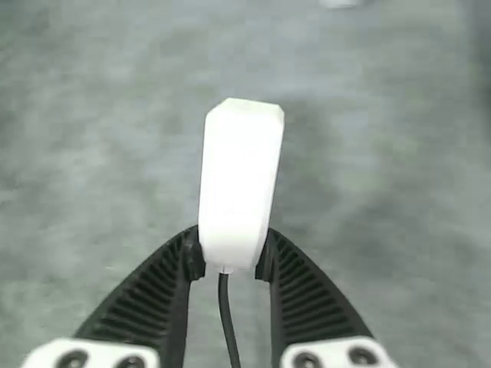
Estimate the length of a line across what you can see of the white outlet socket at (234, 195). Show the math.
Actual size ≈ 6.1 cm
Edge pixels: (224, 273), (247, 100)
Size in pixels = √((247 − 224)² + (273 − 100)²) = 175 px
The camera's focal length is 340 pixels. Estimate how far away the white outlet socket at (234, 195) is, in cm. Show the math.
Distance from the camera = focal length × actual size ÷ size in pixels = 340 × 6.1 ÷ 175 = 11.9 cm
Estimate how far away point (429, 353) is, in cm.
18.0
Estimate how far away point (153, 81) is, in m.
0.14
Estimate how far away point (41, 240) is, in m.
0.15
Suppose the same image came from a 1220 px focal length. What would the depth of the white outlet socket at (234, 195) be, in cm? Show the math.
Distance from the camera = focal length × actual size ÷ size in pixels = 1220 × 6.1 ÷ 175 = 42.5 cm
